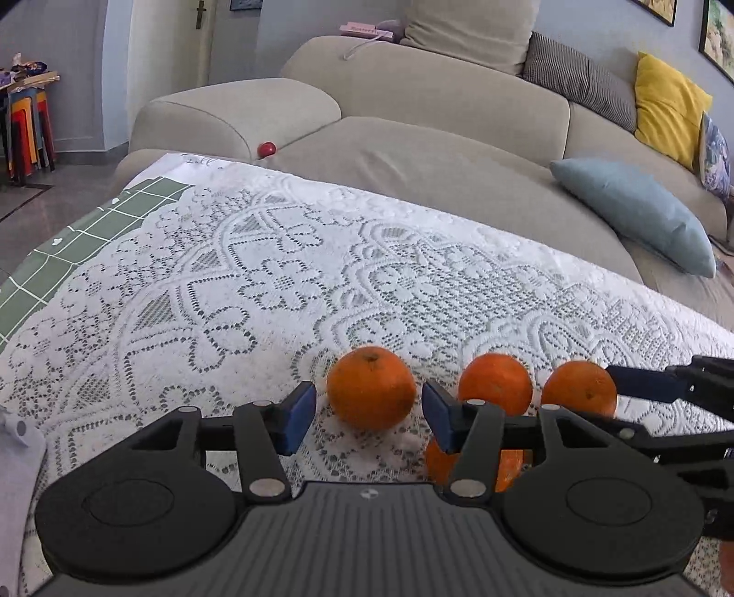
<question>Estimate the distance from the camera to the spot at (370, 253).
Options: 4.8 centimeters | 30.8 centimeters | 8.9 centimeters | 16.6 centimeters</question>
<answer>30.8 centimeters</answer>
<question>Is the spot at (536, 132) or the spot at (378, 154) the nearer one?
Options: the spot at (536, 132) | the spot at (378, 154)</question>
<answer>the spot at (378, 154)</answer>
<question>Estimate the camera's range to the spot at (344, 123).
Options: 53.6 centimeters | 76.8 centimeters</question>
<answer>76.8 centimeters</answer>
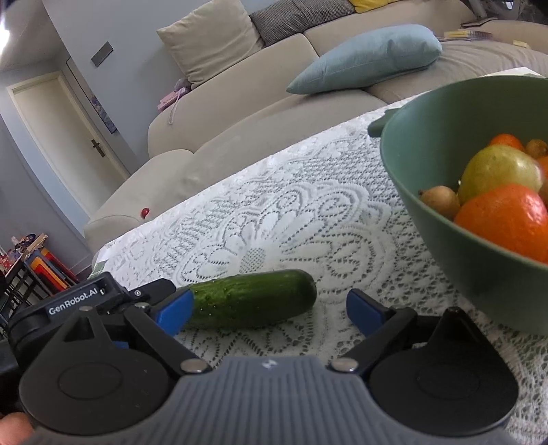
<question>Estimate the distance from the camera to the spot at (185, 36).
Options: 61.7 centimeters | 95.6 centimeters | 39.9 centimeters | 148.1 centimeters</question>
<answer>95.6 centimeters</answer>
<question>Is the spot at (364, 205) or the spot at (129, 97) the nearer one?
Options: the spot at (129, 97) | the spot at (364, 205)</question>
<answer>the spot at (364, 205)</answer>
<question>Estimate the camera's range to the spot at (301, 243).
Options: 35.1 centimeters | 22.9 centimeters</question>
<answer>22.9 centimeters</answer>
